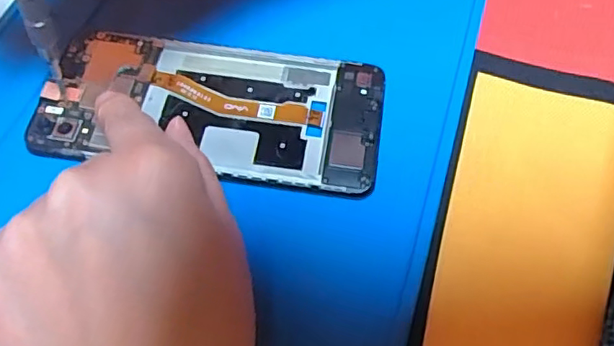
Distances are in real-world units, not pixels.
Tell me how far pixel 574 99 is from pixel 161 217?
20.2 centimetres

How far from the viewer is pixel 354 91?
10.26 inches

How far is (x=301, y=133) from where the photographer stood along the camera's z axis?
0.25 metres

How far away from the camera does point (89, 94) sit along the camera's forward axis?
0.26m

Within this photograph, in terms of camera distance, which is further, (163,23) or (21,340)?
(163,23)

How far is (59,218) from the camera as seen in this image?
6.63 inches

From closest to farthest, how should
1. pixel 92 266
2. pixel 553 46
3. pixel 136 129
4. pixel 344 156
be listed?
pixel 92 266 < pixel 136 129 < pixel 344 156 < pixel 553 46

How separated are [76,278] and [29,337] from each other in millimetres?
23

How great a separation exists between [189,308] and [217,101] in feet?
0.38

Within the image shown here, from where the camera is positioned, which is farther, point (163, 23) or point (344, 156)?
point (163, 23)

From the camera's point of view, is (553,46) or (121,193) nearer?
(121,193)

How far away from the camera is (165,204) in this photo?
173mm

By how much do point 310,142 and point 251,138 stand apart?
2.6 centimetres

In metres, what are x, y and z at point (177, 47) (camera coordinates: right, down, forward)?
(-0.062, -0.060, 0.275)

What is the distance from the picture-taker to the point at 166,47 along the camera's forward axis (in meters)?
0.28

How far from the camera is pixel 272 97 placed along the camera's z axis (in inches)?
10.37

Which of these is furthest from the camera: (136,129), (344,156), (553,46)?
(553,46)

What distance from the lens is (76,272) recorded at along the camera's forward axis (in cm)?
16.5

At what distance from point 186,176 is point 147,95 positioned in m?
0.09

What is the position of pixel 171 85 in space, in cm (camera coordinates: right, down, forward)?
(-6.2, -4.0, 26.3)

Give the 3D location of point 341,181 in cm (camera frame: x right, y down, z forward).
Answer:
(1.4, 0.3, 23.7)

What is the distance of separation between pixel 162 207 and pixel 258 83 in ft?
0.36

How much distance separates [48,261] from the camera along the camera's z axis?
167 mm
